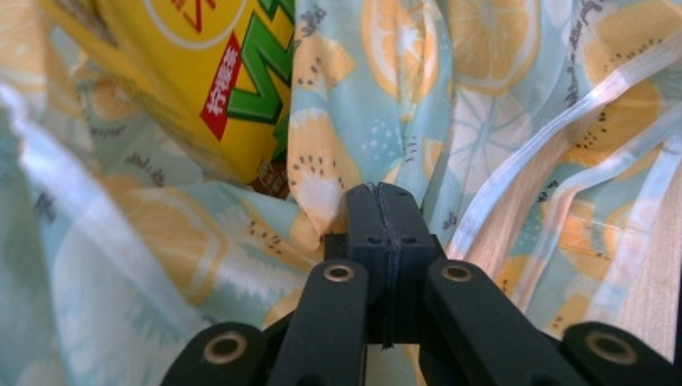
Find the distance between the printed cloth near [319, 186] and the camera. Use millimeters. ~121 mm.
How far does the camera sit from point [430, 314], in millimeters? ~73 mm.
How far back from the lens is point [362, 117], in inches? ~5.6 in.
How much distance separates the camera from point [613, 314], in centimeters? ~12.7 cm.
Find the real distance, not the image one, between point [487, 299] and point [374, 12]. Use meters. ~0.134 m.
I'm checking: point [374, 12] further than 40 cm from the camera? Nope.
